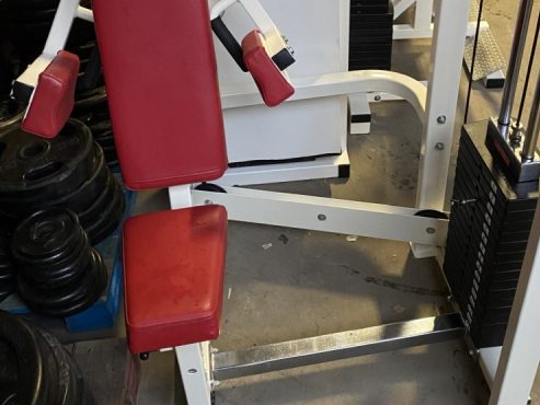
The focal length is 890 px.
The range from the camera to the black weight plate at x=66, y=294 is 2.23 m.
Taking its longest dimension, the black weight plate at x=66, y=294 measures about 0.21 m.
